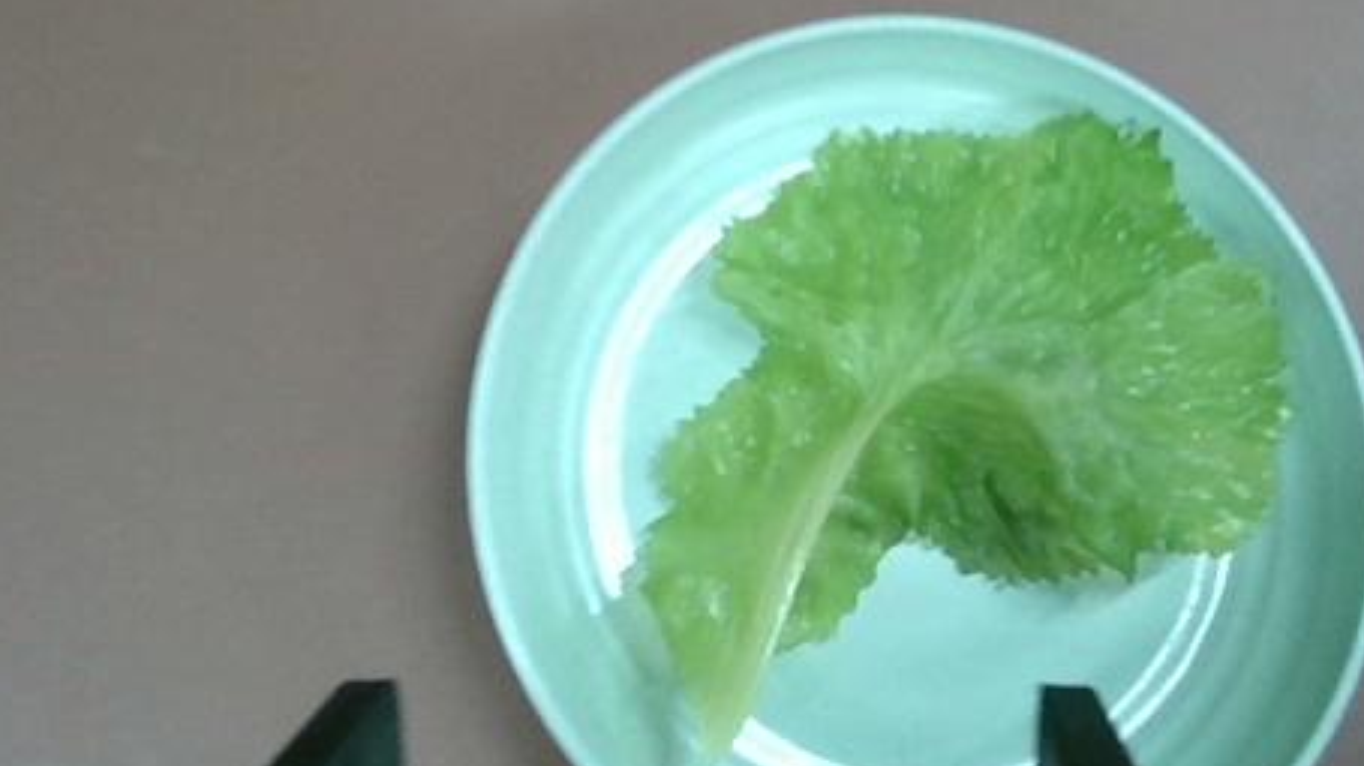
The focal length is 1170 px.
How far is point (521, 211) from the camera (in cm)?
27.2
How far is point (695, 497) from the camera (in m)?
0.243
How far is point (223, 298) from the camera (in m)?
0.257
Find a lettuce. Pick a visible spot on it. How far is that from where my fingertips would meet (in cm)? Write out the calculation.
Where the fingertips would meet: at (717, 759), depth ~ 16.4 cm
Lettuce: at (1016, 373), depth ~ 24.1 cm
Forward = object depth - fingertip depth = 24.1 - 16.4 = 7.7 cm
Right of the fingertips ~ 5.7 cm
Down from the fingertips ~ -5.1 cm
Straight-line distance = sqrt(forward**2 + right**2 + down**2) = sqrt(7.7**2 + 5.7**2 + (-5.1)**2) = 10.9 cm
